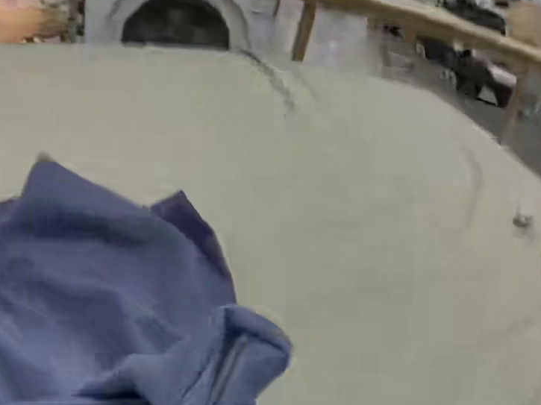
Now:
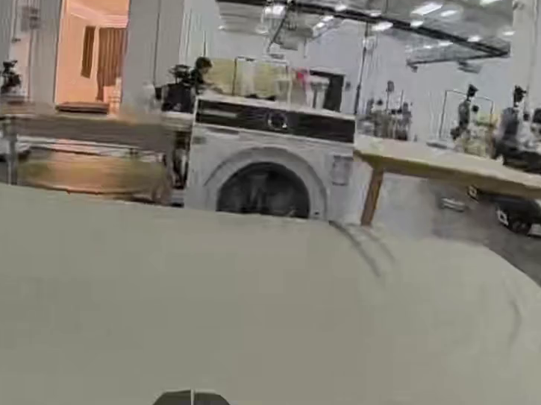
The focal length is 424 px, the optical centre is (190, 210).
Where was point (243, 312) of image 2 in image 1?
[87, 156]
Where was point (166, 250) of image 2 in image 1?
[17, 87]
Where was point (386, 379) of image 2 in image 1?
[287, 254]
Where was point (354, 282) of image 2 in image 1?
[261, 117]
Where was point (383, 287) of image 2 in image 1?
[300, 125]
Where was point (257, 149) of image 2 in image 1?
out of view
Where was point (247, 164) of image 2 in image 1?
out of view
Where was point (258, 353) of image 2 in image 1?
hidden
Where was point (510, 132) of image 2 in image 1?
out of view
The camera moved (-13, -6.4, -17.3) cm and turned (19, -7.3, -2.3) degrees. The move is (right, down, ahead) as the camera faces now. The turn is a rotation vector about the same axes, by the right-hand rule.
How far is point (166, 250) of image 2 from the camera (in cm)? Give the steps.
Match in image 1: (17, 87)
Lens distortion: too large to triangulate
Depth by eye ≈ 81.1 cm
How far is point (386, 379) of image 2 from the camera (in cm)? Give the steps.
Match in image 1: (287, 254)
Lens distortion: too large to triangulate
Depth by eye ≈ 47.3 cm
